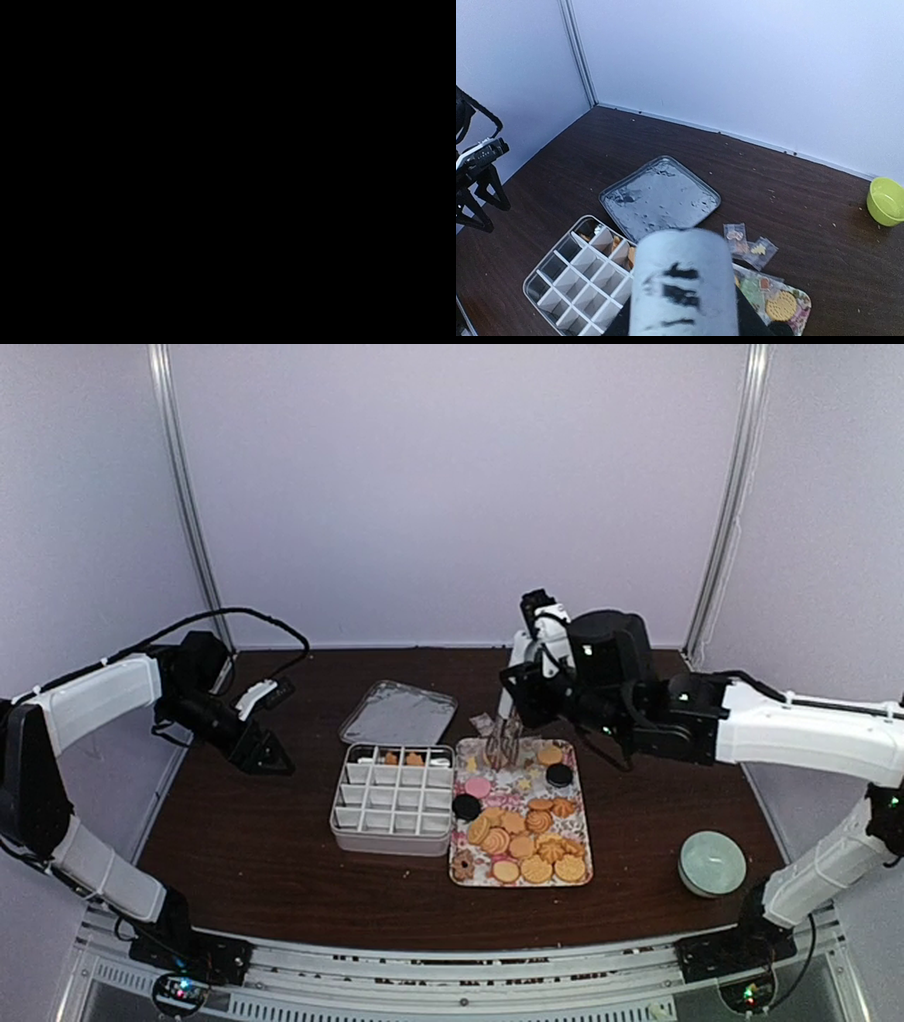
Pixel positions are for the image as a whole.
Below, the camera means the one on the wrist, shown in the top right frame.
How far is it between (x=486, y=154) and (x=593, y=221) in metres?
0.220

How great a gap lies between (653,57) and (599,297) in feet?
1.835

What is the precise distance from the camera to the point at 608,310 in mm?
275

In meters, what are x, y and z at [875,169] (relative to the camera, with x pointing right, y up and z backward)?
(0.466, -0.008, -0.445)

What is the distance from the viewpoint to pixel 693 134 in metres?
0.615

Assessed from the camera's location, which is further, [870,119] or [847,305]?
[870,119]

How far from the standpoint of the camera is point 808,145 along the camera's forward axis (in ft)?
1.695

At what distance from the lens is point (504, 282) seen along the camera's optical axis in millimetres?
337

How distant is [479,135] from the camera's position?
0.477m

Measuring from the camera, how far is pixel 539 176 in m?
0.545

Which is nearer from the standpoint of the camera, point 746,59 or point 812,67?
point 812,67

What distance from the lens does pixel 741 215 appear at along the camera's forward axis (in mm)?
427

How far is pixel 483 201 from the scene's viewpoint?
1.596ft

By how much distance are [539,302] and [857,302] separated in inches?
19.75

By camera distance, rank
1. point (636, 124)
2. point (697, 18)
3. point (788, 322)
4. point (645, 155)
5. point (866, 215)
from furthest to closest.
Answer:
1. point (636, 124)
2. point (645, 155)
3. point (697, 18)
4. point (866, 215)
5. point (788, 322)

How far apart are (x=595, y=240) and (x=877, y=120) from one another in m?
0.598

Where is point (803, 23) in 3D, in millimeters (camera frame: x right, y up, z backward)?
(228, 272, -356)

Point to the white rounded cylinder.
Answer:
(683,280)
